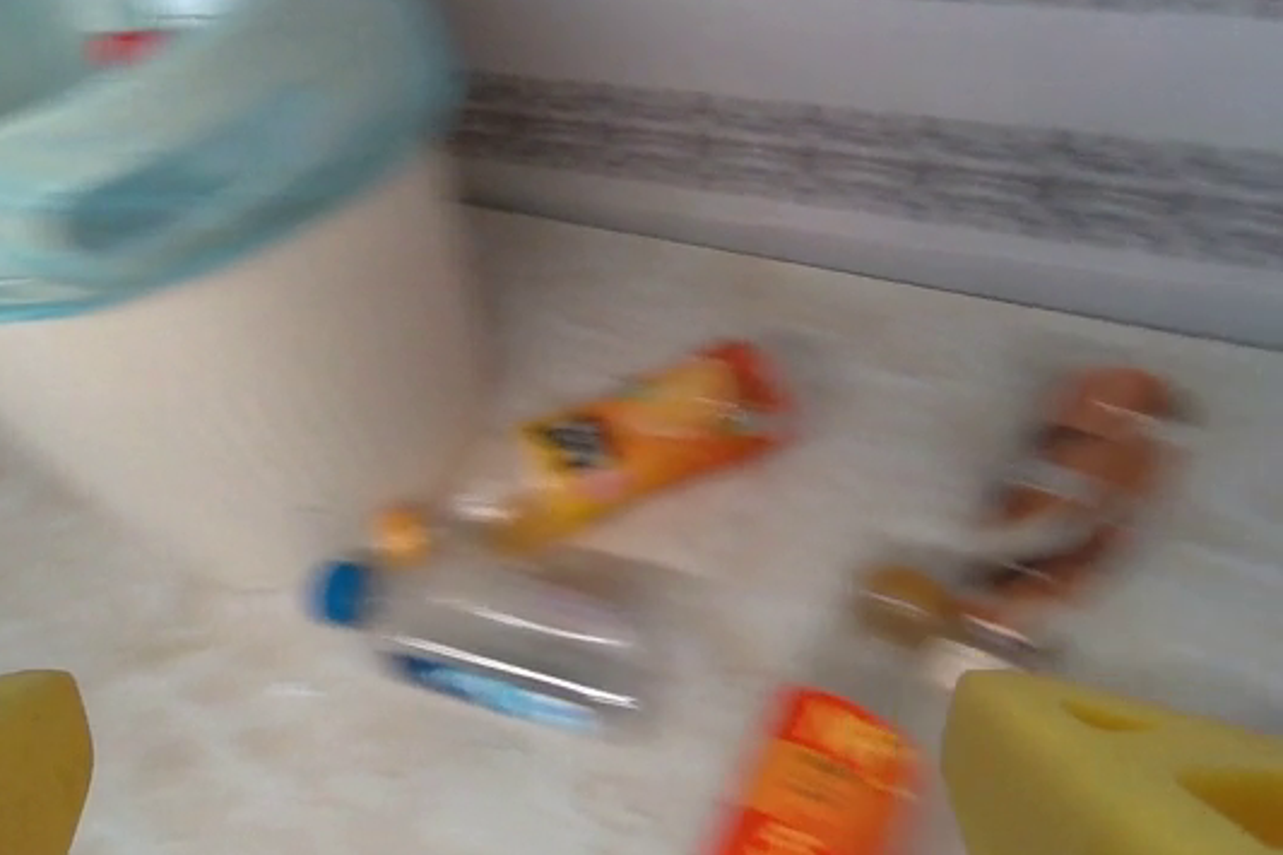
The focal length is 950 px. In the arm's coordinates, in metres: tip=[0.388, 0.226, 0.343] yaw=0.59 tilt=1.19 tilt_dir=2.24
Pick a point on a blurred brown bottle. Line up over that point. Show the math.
Blurred brown bottle: pixel (1065, 480)
Spot straight below the gripper: below the picture
Offset right in the picture ≈ 0.180 m
Offset up in the picture ≈ 0.188 m
Picture right, in the arm's axes = (cos(yaw), sin(yaw)) = (cos(0.59), sin(0.59)) = (0.831, 0.556)
Picture up, in the arm's axes = (-sin(yaw), cos(yaw)) = (-0.556, 0.831)
Move = offset right · picture right + offset up · picture up = 0.180 · (0.831, 0.556) + 0.188 · (-0.556, 0.831) = (0.045, 0.256) m
New position = tip + move = (0.388, 0.226) + (0.045, 0.256) = (0.433, 0.482) m
Length of the move = √(0.045² + 0.256²) = 0.260 m
Already lined up (within 0.02 m)? 0.260 ≥ 0.02, so no
